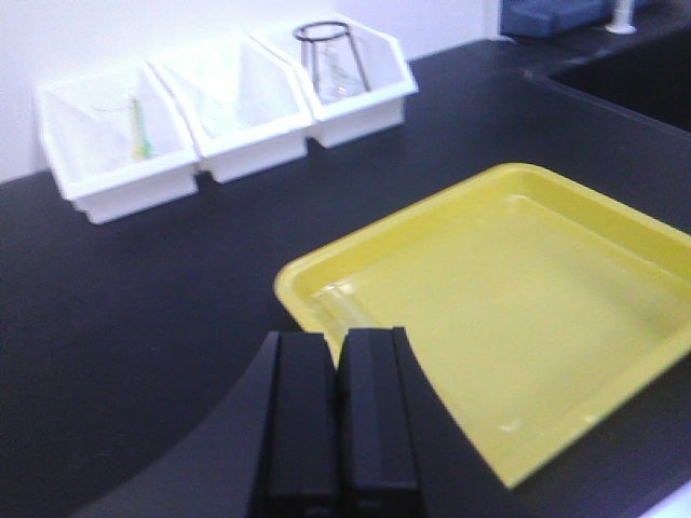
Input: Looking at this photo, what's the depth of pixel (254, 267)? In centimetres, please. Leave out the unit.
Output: 54.3
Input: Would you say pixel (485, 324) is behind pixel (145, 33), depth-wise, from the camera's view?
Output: nope
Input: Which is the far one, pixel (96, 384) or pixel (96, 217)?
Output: pixel (96, 217)
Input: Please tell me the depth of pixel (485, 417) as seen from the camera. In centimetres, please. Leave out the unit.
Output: 38.0
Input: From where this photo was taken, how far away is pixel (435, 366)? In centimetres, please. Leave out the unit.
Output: 41.8
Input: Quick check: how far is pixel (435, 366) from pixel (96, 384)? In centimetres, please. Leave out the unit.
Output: 27.8
